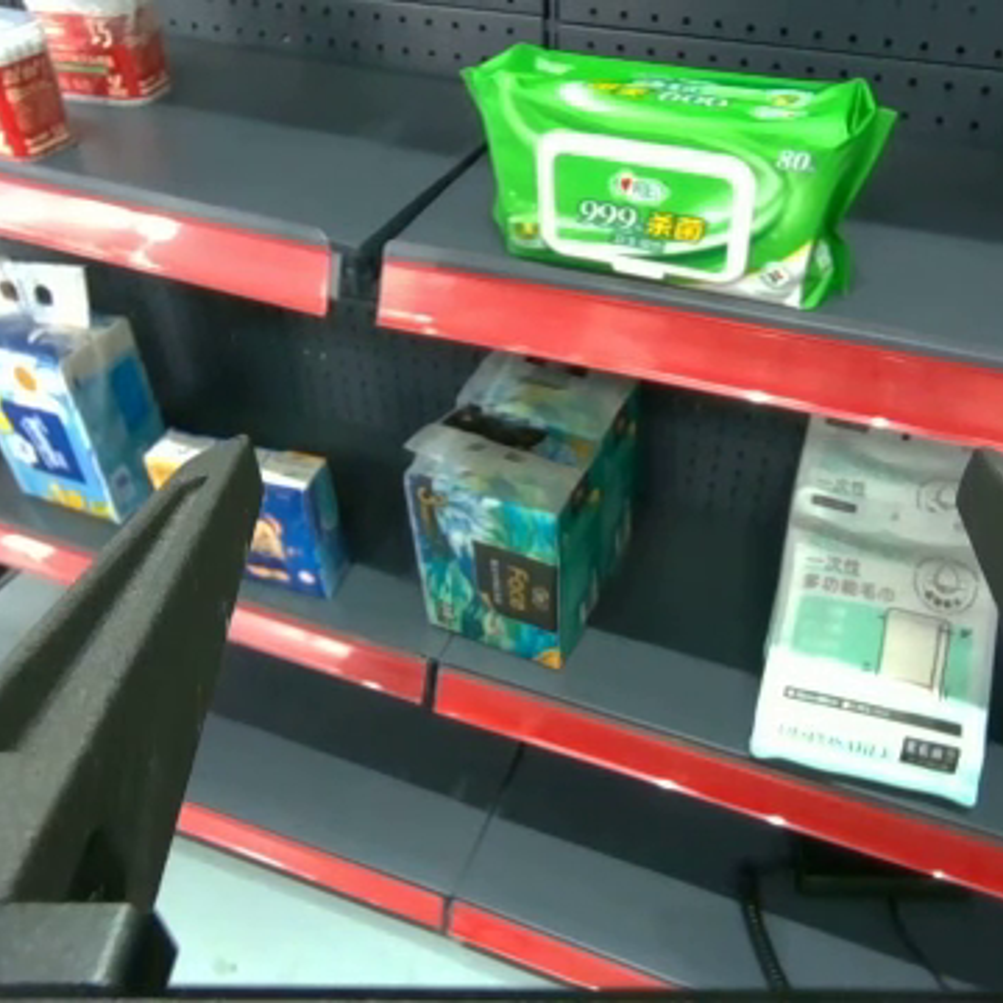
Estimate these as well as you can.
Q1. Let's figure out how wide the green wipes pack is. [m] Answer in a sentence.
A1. The width of the green wipes pack is 0.109 metres.

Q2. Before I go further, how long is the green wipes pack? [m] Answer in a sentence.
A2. The span of the green wipes pack along its longest direction is 0.189 metres.

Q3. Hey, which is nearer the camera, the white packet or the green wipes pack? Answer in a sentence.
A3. Comparing the white packet with the green wipes pack, the nearer to the camera is the green wipes pack.

